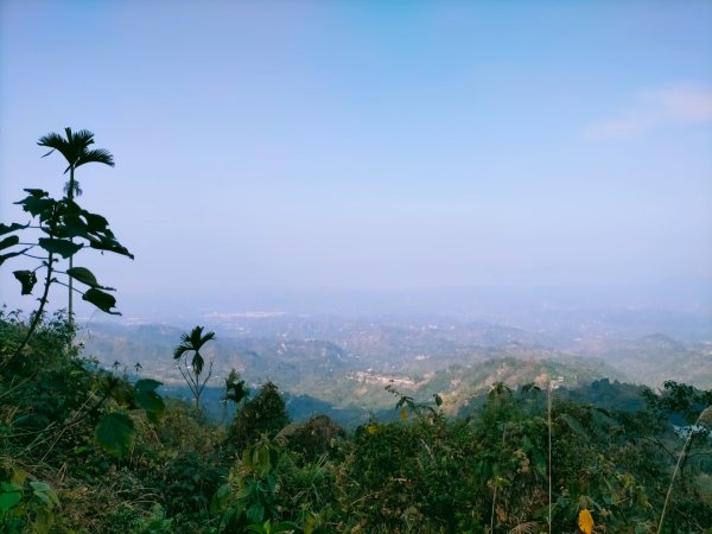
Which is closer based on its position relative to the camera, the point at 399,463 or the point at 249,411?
the point at 399,463

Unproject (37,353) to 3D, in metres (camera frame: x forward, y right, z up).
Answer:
(7.22, -4.41, -1.19)

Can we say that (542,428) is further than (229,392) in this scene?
No

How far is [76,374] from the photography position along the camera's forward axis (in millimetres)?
6191

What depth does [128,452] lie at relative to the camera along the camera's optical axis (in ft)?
4.74

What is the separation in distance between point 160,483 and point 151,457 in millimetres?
860

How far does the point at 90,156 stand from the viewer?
74.9 inches

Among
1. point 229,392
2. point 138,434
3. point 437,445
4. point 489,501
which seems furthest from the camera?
point 229,392

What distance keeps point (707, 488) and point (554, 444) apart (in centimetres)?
928

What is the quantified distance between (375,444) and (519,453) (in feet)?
2.82

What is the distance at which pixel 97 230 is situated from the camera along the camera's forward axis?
1.55 meters

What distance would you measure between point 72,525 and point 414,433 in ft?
7.67

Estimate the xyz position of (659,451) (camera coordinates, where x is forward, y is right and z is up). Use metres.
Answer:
(9.36, 5.43, -3.31)

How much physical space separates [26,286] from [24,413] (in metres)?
5.07

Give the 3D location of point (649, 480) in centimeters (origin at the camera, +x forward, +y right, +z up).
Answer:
(712, 400, -290)

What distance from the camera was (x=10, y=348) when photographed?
7.56 metres

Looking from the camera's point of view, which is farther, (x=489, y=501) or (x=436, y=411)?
(x=436, y=411)

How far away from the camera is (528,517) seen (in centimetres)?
252

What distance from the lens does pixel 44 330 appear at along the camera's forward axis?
29.8 ft

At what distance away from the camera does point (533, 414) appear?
3156 millimetres

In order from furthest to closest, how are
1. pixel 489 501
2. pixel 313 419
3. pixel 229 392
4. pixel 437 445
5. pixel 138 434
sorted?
pixel 229 392, pixel 313 419, pixel 138 434, pixel 437 445, pixel 489 501

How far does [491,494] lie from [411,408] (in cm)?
76

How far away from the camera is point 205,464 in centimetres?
653
